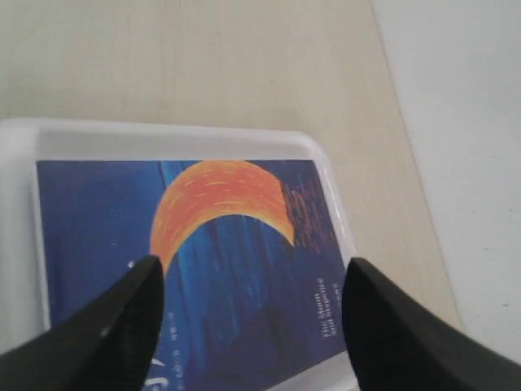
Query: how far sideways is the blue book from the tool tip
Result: 1.1 centimeters to the left
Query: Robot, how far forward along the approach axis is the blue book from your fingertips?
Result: 13.2 centimeters
